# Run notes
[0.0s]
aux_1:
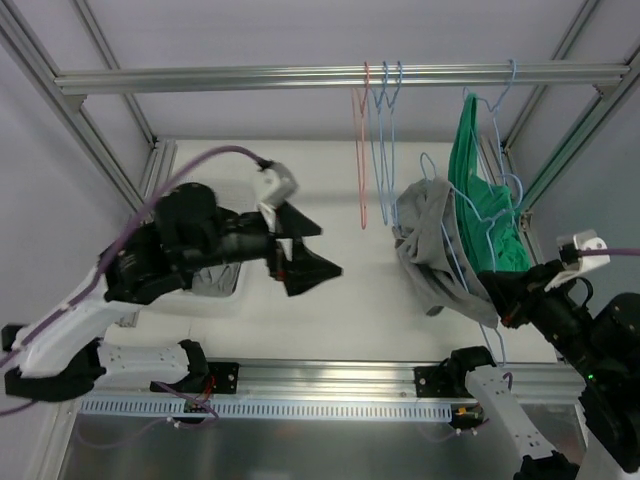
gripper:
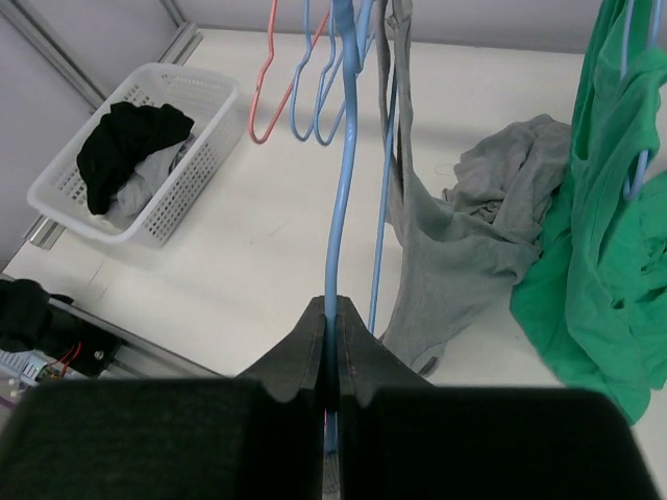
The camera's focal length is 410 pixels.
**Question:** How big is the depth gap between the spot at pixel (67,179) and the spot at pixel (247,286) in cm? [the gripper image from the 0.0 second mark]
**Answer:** 10 centimetres

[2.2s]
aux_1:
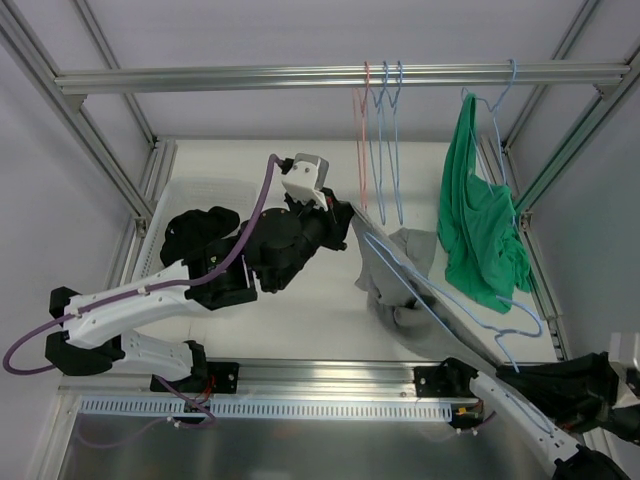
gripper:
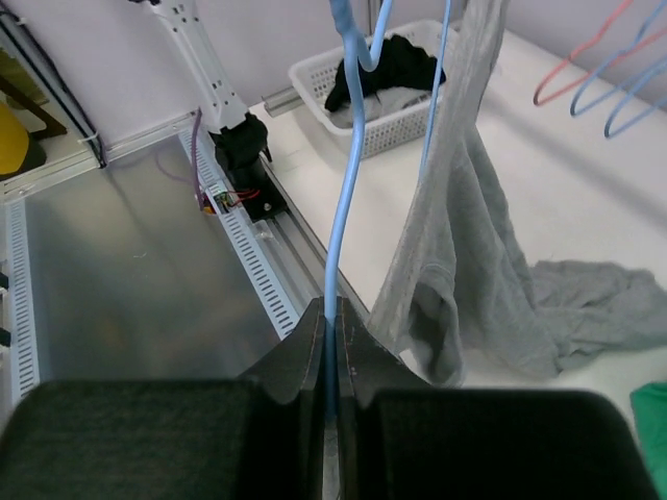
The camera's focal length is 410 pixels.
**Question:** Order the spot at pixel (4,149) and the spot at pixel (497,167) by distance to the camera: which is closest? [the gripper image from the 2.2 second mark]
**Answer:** the spot at pixel (497,167)

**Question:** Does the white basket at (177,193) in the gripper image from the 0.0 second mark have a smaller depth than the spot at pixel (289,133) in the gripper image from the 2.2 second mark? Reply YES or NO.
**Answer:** YES

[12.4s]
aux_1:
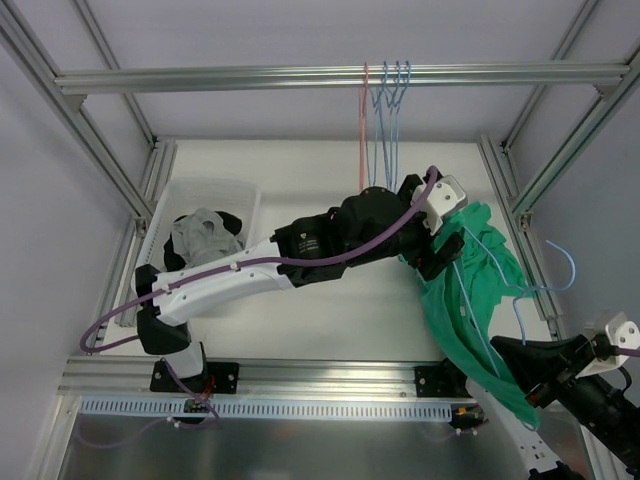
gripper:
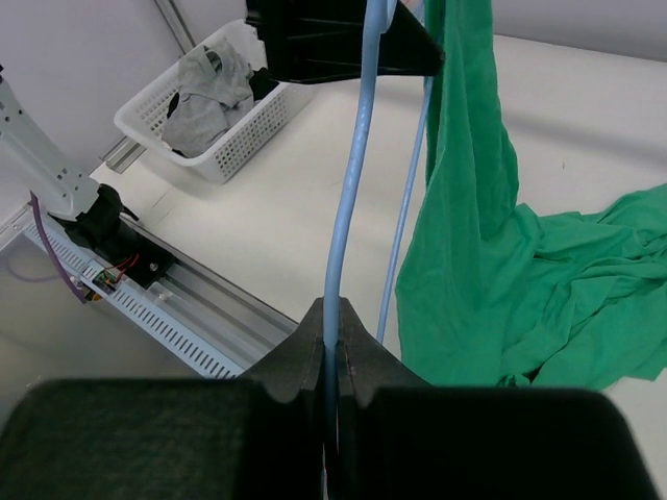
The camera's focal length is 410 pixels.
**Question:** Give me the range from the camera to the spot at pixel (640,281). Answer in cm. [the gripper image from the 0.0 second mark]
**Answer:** 46 centimetres

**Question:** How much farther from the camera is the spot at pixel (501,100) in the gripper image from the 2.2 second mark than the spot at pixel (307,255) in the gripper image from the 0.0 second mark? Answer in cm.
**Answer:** 22 centimetres

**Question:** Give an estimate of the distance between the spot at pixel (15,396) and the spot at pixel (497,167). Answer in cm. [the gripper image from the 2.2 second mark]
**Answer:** 86 centimetres

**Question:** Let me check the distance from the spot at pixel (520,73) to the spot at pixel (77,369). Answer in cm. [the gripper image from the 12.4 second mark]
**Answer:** 90 centimetres

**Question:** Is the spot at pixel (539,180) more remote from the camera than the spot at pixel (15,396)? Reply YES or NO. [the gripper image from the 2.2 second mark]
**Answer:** YES

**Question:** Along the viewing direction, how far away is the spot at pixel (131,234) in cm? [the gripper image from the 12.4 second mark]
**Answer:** 66 centimetres

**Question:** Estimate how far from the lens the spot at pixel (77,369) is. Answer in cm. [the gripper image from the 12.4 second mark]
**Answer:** 61 centimetres

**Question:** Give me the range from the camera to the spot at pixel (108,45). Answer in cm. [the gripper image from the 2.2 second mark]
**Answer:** 77 centimetres

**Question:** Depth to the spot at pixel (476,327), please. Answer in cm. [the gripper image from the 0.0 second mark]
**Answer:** 52 centimetres

